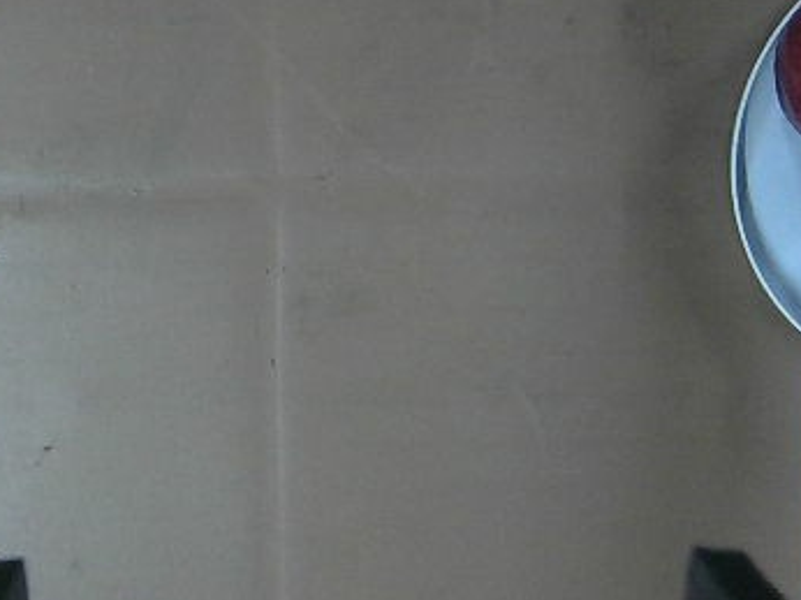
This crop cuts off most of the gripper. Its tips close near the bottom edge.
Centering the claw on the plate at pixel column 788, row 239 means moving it 194mm right and 12mm up.
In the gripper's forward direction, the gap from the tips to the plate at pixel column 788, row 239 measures 277mm.
